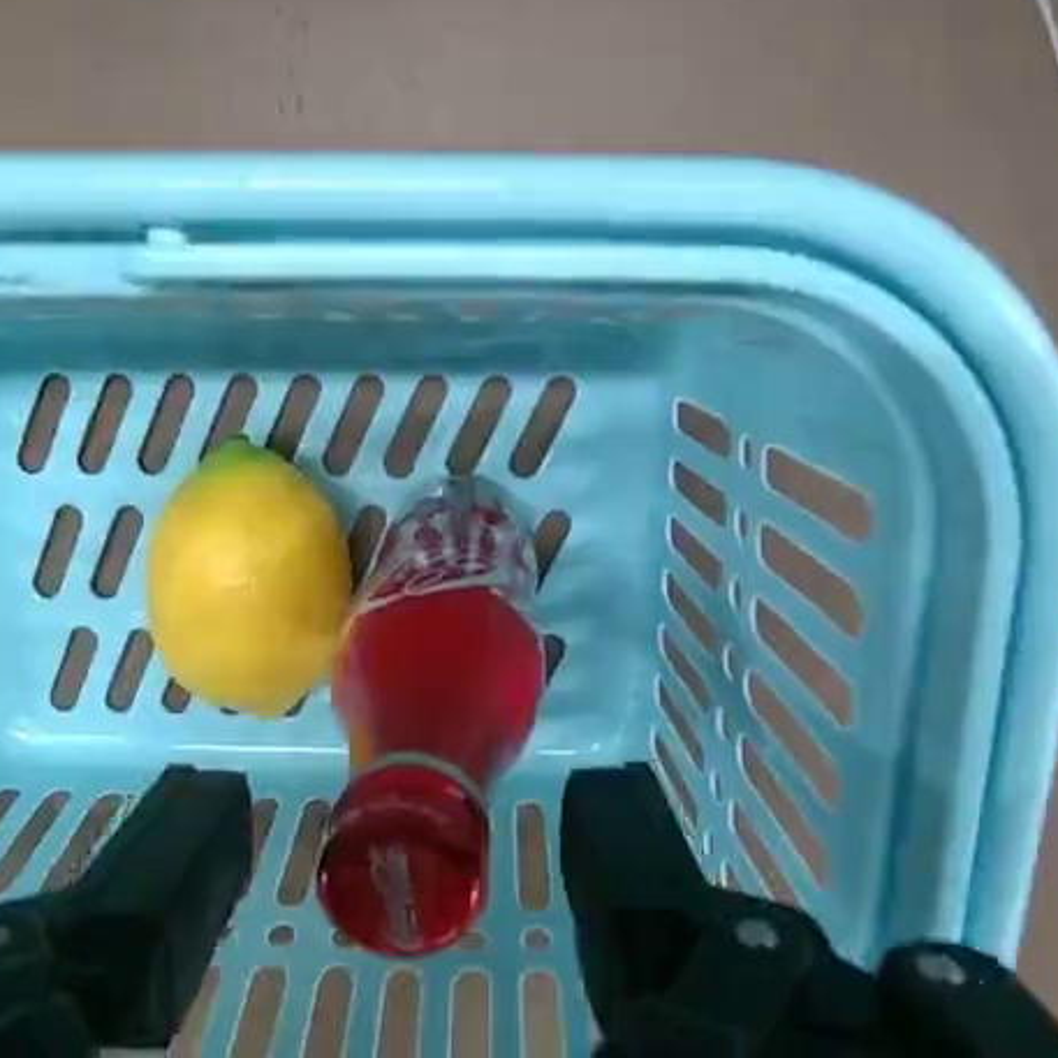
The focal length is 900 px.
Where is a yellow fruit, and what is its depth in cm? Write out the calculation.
Position in the image: (251, 579)
Opposite edges: (221, 707), (275, 455)
Size in the image = √((275 - 221)² + (707 - 455)²) = 258 px
Real size ≈ 8.2 cm
Distance = focal length × real size / size in the image = 900 × 8.2 / 258 = 28.6 cm
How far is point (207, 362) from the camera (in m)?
0.31
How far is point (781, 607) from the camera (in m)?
0.21
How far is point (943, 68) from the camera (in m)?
0.28
